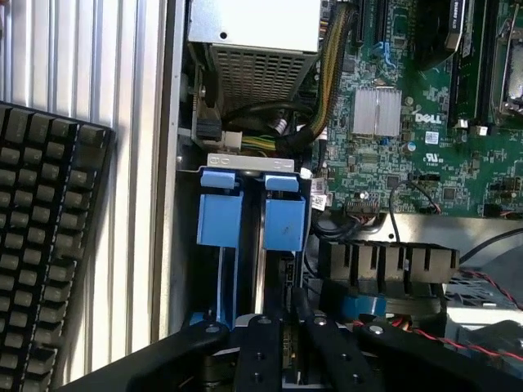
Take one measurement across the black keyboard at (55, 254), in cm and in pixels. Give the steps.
True size ~ 23.1 cm
Opposite edges: (55, 118), (55, 367)
Apparent size = 367 - 118 = 249 px
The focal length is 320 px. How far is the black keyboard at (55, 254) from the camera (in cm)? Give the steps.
Depth = focal length * true size / apparent size = 320 * 23.1 / 249 = 29.7 cm
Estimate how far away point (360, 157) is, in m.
0.308
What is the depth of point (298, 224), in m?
0.167
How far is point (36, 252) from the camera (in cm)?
28.1
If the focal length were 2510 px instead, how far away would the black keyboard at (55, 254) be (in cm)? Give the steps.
Depth = focal length * true size / apparent size = 2510 * 23.1 / 249 = 232.9 cm
